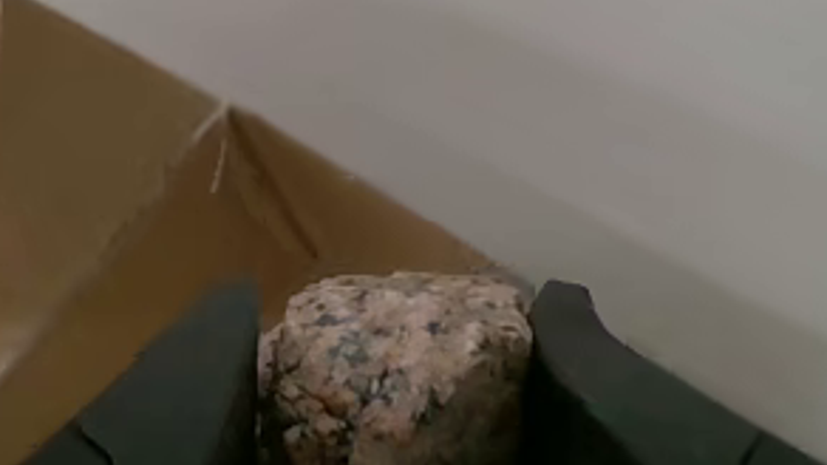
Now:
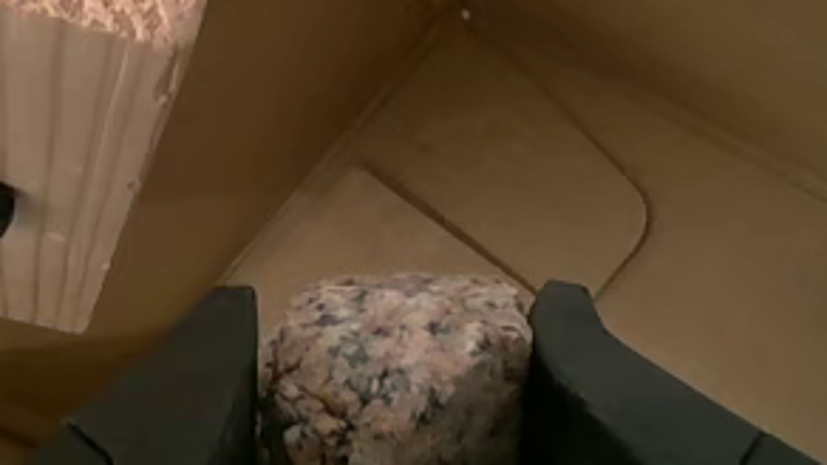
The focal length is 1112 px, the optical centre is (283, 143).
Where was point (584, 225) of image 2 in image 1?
hidden
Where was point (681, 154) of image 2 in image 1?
hidden
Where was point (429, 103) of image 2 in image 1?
hidden
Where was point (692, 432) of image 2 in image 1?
on the gripper
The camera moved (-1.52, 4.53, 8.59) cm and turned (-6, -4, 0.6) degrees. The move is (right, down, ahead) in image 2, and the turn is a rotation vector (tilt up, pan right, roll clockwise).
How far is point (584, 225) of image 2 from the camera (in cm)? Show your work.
Match in image 1: hidden, so can't triangulate
Estimated depth ≈ 31.6 cm
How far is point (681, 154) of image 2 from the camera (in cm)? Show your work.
Match in image 1: hidden, so can't triangulate
Estimated depth ≈ 31.6 cm
